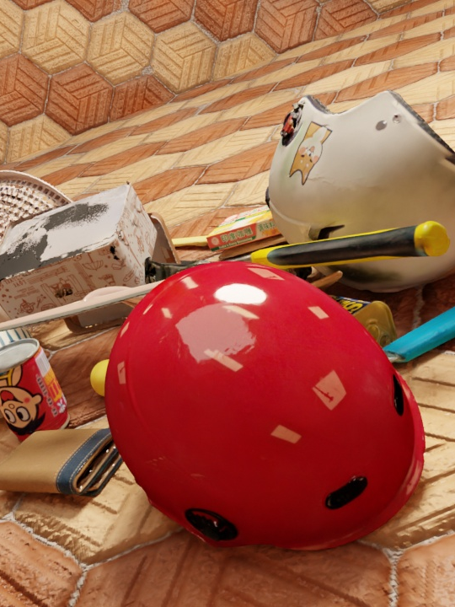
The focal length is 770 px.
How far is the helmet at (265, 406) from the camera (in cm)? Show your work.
Opposite edges: (105, 408), (419, 408)
Actual span ≈ 22.8 cm
Span in pixels = 419 - 105 = 314 px
Depth = focal length · actual span / span in pixels = 770 · 22.8 / 314 = 55.9 cm
